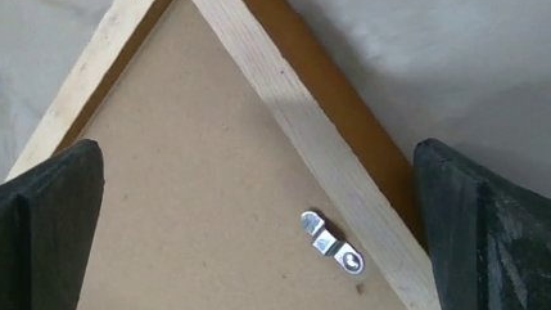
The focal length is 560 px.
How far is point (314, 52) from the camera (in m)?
0.165
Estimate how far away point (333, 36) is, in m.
0.166
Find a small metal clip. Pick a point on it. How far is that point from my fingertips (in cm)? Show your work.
Where the fingertips would meet: at (257, 151), depth: about 15.0 cm
Small metal clip: at (330, 245), depth: about 17.1 cm
Forward = object depth - fingertip depth = 17.1 - 15.0 = 2.1 cm
Right of the fingertips: about 2.2 cm
Down from the fingertips: about 3.1 cm
Distance = sqrt(forward^2 + right^2 + down^2) = sqrt(2.1^2 + 2.2^2 + 3.1^2) = 4.3 cm
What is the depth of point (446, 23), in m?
0.144
